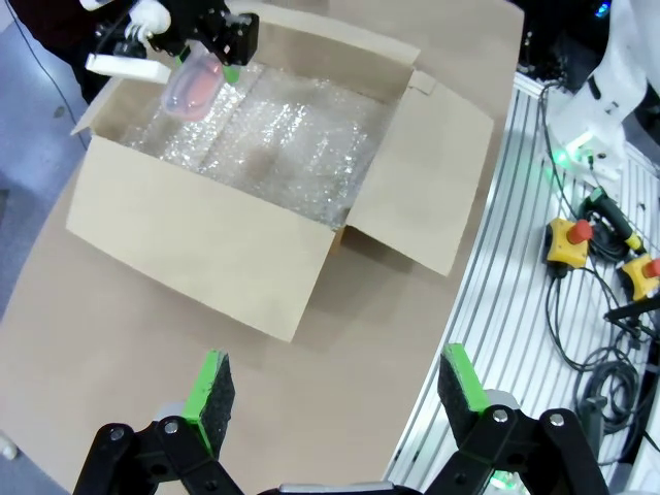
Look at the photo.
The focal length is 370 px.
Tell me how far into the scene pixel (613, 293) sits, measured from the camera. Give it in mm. 618 millimetres.
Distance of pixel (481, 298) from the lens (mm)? 612 millimetres.
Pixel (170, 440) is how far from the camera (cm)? 9.4 centimetres.
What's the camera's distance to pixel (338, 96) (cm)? 52.6 centimetres.
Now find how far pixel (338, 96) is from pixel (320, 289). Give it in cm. 28.9 centimetres.
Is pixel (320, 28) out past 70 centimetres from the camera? No.
